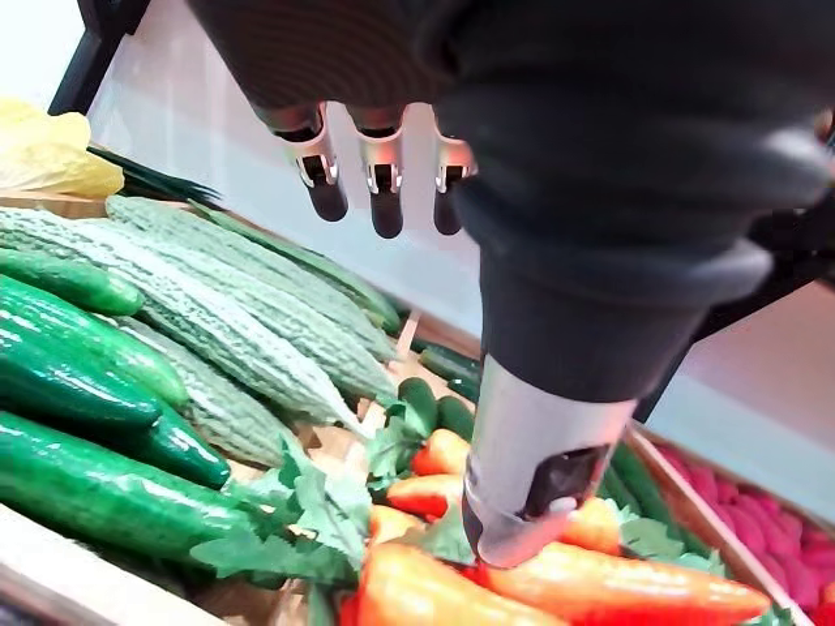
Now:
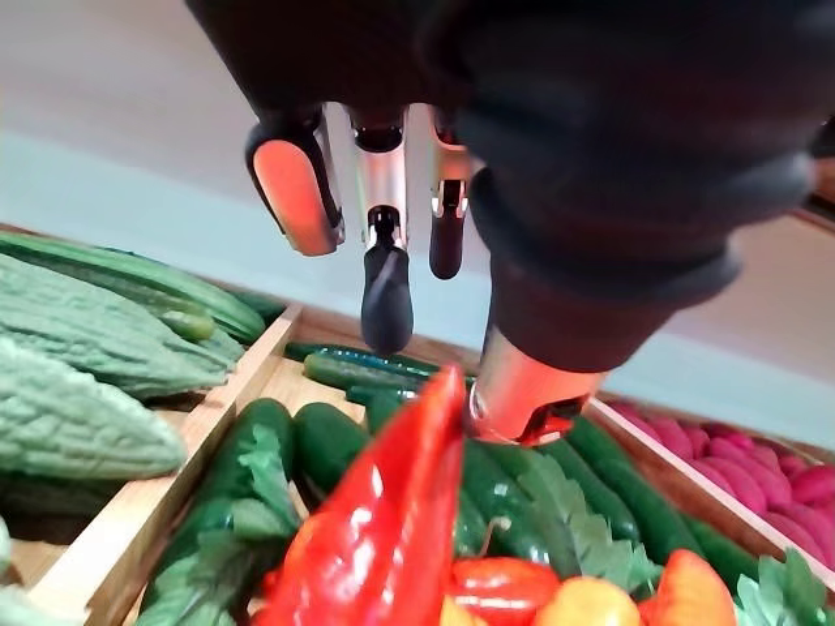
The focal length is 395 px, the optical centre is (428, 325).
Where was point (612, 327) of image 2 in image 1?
on the gripper
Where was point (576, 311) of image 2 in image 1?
on the gripper
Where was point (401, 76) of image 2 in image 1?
on the gripper
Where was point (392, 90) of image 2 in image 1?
on the gripper
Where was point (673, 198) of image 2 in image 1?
on the gripper
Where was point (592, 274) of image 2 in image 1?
on the gripper
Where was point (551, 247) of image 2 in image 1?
on the gripper
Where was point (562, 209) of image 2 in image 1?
on the gripper
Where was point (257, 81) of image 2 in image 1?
on the gripper
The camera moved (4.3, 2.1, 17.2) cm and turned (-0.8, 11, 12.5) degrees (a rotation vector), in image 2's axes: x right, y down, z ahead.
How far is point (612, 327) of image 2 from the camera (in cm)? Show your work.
Match in image 1: it moves with the camera, so can't triangulate
Estimated depth ≈ 7.0 cm
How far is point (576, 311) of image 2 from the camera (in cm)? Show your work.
Match in image 1: it moves with the camera, so can't triangulate
Estimated depth ≈ 6.9 cm
